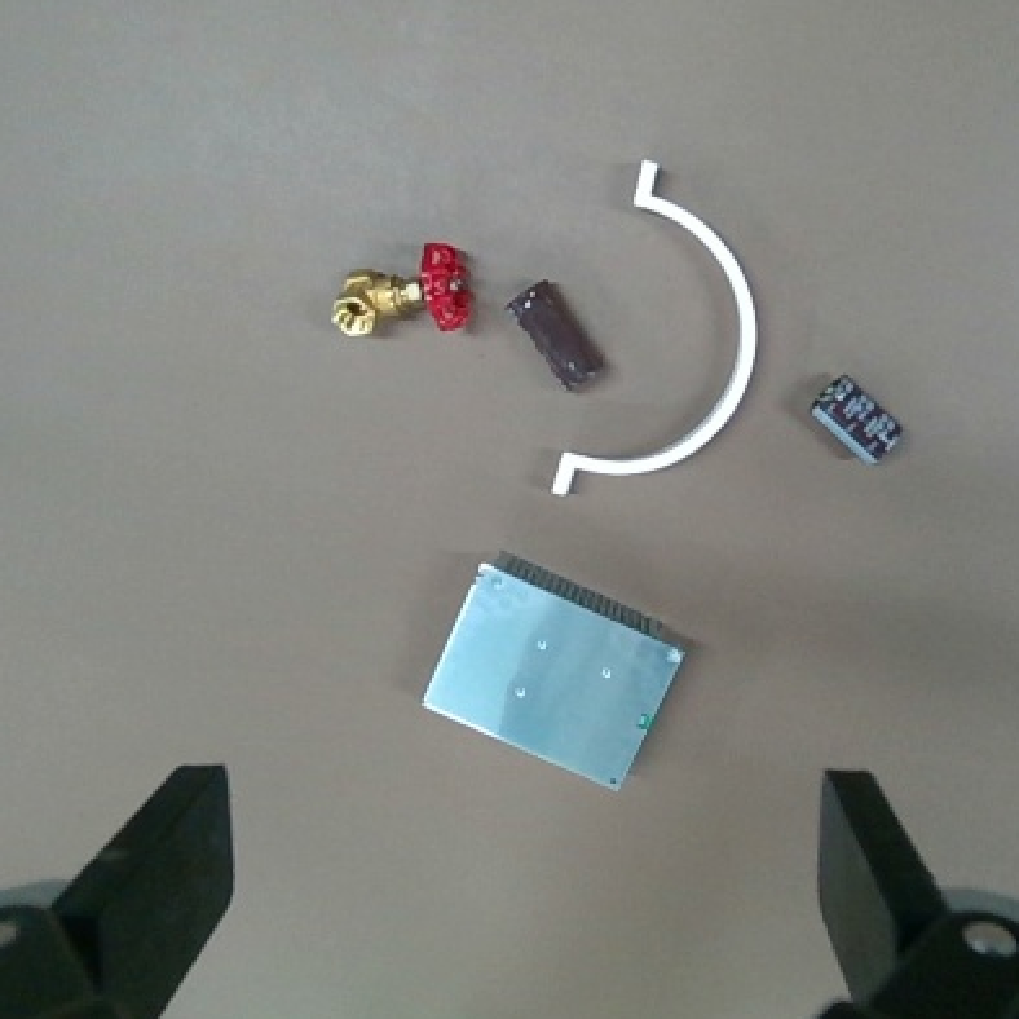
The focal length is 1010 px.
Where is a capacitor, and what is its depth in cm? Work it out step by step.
Location: (557, 332)
Opposite edges: (527, 291), (589, 383)
Size in pixels = sqrt((589 - 527)^2 + (383 - 291)^2) = 111 px
Actual size ≈ 6.4 cm
Depth = focal length * actual size / size in pixels = 1010 * 6.4 / 111 = 58.2 cm
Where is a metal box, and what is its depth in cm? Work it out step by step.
Location: (557, 671)
Opposite edges: (452, 624), (658, 716)
Size in pixels = sqrt((658 - 452)^2 + (716 - 624)^2) = 226 px
Actual size ≈ 13.3 cm
Depth = focal length * actual size / size in pixels = 1010 * 13.3 / 226 = 59.4 cm
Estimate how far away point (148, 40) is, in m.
0.590
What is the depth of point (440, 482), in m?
0.620
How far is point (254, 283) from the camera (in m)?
0.608
